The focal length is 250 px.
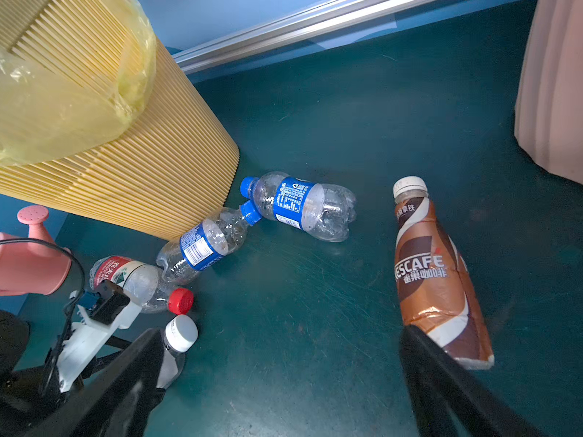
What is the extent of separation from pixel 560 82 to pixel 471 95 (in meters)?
0.146

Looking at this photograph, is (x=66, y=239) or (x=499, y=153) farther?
(x=66, y=239)

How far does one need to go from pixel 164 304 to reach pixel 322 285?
8.73 inches

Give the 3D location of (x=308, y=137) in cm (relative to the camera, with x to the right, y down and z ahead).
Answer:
(2.5, -12.2, 38.6)

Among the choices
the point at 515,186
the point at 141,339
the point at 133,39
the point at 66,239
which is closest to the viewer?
the point at 141,339

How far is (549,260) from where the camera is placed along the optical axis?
239 millimetres

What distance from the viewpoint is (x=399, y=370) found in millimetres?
250

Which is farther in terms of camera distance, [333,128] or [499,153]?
[333,128]

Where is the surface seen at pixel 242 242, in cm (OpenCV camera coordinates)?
(-7.0, 3.0, 34.4)

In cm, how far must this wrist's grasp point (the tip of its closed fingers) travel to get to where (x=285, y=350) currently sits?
21.8

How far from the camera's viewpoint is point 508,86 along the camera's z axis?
302mm

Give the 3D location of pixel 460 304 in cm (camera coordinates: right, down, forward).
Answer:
(12.7, 6.0, 20.3)

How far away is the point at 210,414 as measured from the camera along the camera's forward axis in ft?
0.981

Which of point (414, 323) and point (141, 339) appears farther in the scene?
point (414, 323)

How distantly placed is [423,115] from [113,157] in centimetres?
37.0

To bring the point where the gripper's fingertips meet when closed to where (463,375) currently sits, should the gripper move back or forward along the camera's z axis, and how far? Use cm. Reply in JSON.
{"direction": "back", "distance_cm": 2.2}

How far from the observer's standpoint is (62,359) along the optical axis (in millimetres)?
230

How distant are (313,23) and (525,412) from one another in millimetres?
464

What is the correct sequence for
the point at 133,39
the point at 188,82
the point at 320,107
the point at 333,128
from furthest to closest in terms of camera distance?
the point at 320,107, the point at 333,128, the point at 188,82, the point at 133,39

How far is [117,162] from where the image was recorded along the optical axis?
233 mm

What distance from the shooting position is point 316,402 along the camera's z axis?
0.266 meters

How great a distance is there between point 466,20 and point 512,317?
0.370 meters

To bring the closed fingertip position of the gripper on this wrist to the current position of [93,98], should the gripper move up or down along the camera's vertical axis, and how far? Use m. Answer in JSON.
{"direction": "up", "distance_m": 0.135}

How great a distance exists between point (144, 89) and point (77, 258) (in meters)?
0.468

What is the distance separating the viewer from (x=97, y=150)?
0.700ft

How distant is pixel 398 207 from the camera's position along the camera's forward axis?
27.1 cm

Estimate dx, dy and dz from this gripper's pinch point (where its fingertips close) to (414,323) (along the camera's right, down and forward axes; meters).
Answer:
(0.107, 0.035, 0.117)
